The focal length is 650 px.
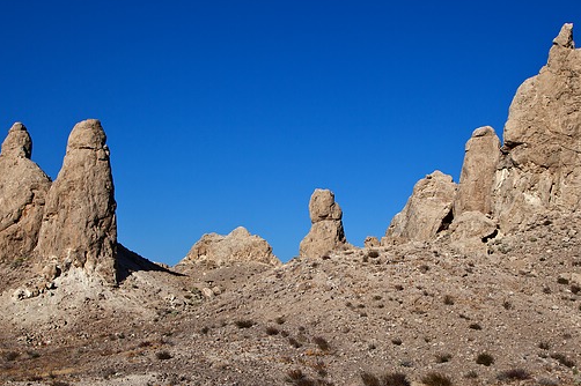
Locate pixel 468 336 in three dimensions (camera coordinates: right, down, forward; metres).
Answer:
(8.04, 6.52, 28.69)

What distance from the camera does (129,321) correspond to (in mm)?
43335

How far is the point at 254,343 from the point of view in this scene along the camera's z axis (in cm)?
2878

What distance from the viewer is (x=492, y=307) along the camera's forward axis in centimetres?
3172

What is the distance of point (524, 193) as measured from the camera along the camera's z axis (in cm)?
4374

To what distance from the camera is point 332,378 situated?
24.9 meters

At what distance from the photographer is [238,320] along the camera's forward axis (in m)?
33.1

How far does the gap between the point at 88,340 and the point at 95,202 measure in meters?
11.9

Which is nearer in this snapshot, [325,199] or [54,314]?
[54,314]

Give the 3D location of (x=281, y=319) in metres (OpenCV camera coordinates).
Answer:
(-0.42, 6.32, 32.15)

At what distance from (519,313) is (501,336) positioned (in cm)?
311

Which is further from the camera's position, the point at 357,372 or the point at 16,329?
the point at 16,329

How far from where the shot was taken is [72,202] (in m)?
48.1

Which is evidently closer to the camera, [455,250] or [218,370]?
[218,370]

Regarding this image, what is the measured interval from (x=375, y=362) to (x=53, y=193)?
31697 mm

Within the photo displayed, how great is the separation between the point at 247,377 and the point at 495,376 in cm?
950

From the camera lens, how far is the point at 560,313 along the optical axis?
31287mm

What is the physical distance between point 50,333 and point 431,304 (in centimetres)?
2437

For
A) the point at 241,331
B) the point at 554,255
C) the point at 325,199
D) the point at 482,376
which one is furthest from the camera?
the point at 325,199

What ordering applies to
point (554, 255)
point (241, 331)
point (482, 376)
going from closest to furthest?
1. point (482, 376)
2. point (241, 331)
3. point (554, 255)

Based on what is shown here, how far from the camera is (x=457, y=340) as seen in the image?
28.5 metres

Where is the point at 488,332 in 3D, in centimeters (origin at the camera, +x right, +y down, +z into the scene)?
(909, 638, 2897)

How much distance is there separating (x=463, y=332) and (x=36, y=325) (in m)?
27.9
